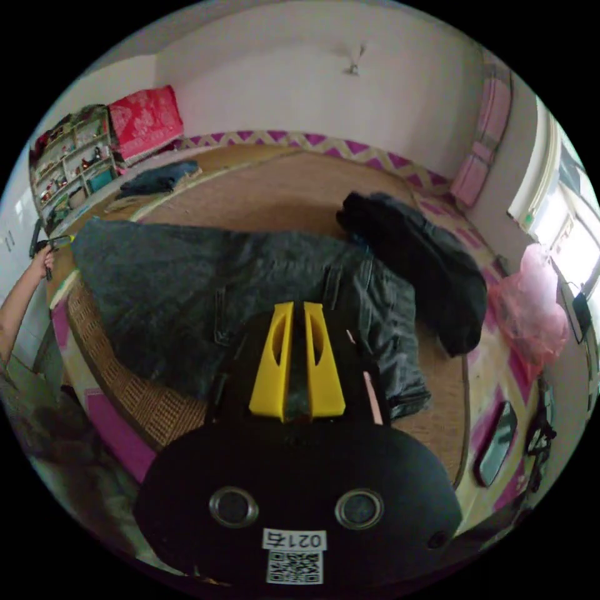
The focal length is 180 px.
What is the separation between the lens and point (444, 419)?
0.637ft

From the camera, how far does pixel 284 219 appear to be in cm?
42.7

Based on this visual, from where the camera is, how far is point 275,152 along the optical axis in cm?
105.3

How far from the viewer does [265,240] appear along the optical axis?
1.021 ft

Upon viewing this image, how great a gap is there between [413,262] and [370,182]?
0.807 metres

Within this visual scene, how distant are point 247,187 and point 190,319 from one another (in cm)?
55.0

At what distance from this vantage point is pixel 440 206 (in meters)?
0.837

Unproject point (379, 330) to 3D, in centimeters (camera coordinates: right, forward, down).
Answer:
(9.9, 21.4, 3.2)

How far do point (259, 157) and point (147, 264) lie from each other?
106.7 cm

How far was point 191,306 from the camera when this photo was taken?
252 millimetres

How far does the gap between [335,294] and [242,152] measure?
1492mm

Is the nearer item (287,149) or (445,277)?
(445,277)

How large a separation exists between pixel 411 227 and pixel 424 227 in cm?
9.3

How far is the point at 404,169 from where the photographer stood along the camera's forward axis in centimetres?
112.3

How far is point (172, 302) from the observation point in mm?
251

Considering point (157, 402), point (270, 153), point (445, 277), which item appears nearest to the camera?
point (157, 402)

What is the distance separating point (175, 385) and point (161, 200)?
67.8 centimetres

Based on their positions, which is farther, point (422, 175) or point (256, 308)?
point (422, 175)

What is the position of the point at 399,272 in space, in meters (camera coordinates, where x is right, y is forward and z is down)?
(0.173, 0.287, -0.058)

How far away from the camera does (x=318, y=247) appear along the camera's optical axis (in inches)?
11.43

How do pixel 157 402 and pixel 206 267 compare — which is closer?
pixel 157 402

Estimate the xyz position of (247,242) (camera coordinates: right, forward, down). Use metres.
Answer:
(-0.104, 0.318, -0.119)

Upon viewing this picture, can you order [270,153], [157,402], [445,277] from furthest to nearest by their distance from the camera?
[270,153] > [445,277] > [157,402]
